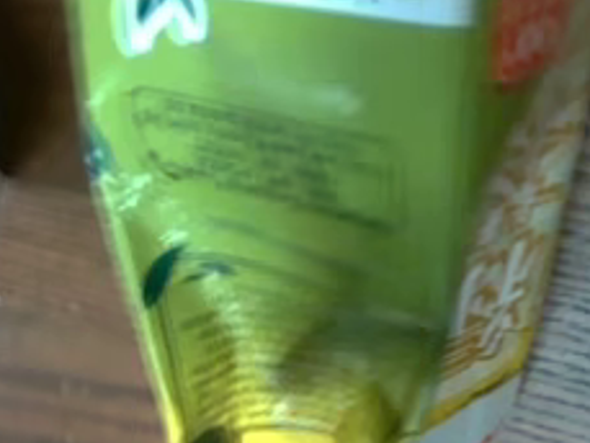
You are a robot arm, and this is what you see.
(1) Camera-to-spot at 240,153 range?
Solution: ~7.9 centimeters
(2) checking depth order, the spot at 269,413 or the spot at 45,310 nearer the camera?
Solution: The spot at 269,413
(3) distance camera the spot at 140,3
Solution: ~7.5 centimeters
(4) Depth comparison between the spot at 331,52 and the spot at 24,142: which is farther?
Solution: The spot at 24,142
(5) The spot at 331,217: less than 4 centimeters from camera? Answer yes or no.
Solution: No
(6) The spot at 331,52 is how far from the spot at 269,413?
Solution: ~4.9 centimeters
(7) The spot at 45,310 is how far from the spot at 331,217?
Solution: ~14.2 centimeters
